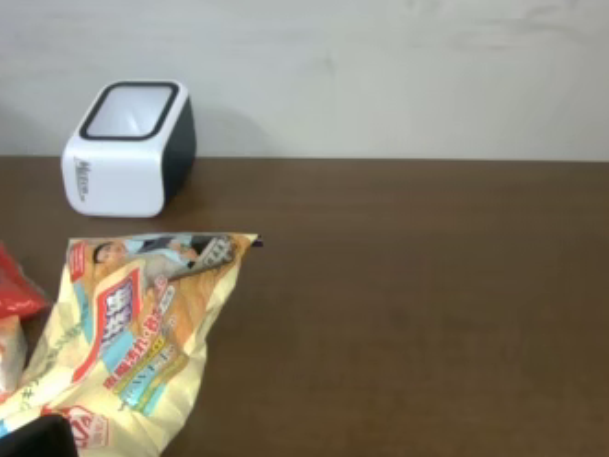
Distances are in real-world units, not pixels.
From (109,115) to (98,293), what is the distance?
0.243 meters

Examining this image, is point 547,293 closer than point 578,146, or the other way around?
point 547,293

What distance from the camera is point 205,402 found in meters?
0.342

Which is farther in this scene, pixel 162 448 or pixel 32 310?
pixel 32 310

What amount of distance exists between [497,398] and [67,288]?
280 mm

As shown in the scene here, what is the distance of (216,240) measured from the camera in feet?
1.255

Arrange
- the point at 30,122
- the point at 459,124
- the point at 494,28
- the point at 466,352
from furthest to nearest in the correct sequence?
the point at 30,122 → the point at 459,124 → the point at 494,28 → the point at 466,352

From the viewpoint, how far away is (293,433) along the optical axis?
1.035ft

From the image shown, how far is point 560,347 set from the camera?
14.02 inches

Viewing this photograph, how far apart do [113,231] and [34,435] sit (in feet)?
1.499

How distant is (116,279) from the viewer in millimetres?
364

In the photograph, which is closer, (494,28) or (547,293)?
(547,293)

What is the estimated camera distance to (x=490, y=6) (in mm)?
538

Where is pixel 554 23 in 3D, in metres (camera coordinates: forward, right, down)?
(0.535, 0.234, -0.191)

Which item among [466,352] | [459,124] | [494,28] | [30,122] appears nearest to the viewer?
[466,352]

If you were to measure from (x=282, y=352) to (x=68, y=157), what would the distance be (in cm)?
27.9

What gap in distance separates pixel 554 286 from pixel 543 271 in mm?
20

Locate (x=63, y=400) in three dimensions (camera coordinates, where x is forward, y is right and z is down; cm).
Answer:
(30.1, -11.6, 8.4)

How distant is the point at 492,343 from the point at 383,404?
0.283 ft

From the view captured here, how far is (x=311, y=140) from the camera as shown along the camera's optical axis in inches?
25.06

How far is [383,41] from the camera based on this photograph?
572mm

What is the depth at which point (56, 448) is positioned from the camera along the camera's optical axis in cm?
9.3

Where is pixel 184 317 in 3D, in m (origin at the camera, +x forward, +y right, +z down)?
(0.352, -0.068, 0.051)
